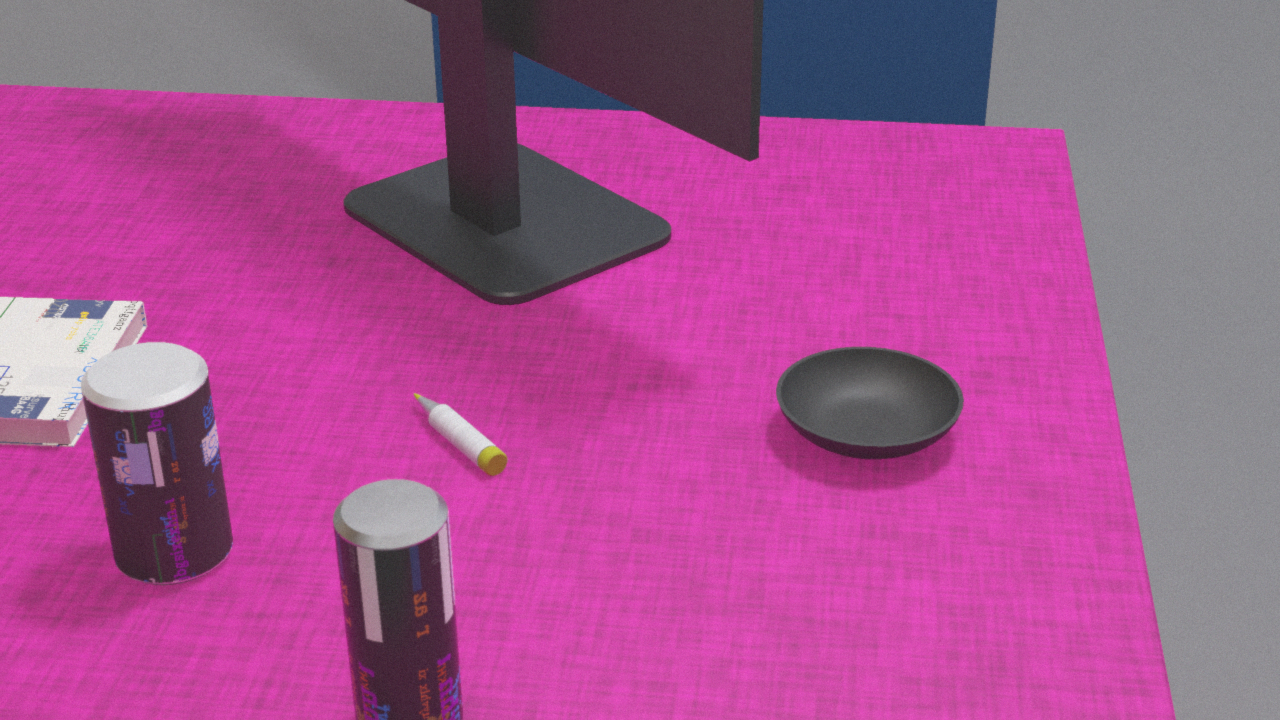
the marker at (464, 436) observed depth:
1.116 metres.
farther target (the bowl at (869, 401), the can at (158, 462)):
The bowl.
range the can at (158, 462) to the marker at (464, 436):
0.207 metres.
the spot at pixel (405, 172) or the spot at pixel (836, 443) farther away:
The spot at pixel (405, 172).
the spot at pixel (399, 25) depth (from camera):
3.465 metres.
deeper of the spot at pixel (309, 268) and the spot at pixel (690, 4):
The spot at pixel (309, 268).
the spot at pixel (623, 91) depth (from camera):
1.214 metres.
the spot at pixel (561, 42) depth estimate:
1.249 metres.
